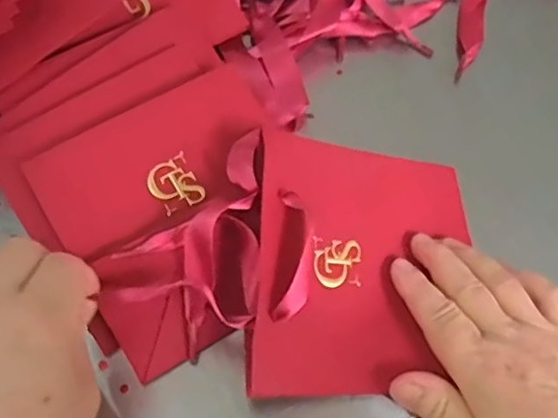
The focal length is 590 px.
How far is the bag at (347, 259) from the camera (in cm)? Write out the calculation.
Endpoints: (357, 149), (357, 395)
Physical size ~ 13.7 cm
Size in the image = 395 - 149 = 246 px
Distance from the camera = focal length * physical size / size in the image = 590 * 13.7 / 246 = 32.9 cm
